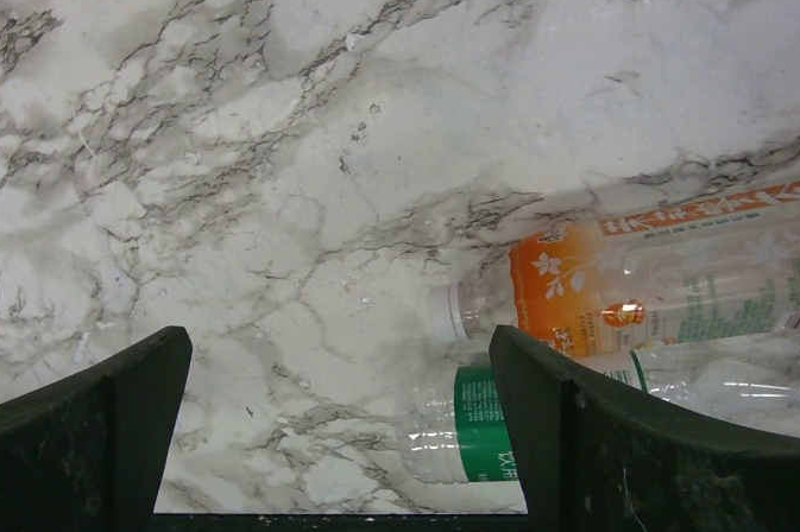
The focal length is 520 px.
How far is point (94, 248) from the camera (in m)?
0.367
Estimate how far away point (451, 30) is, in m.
0.258
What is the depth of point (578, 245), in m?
0.228
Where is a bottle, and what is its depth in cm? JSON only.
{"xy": [732, 264], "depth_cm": 20.2}
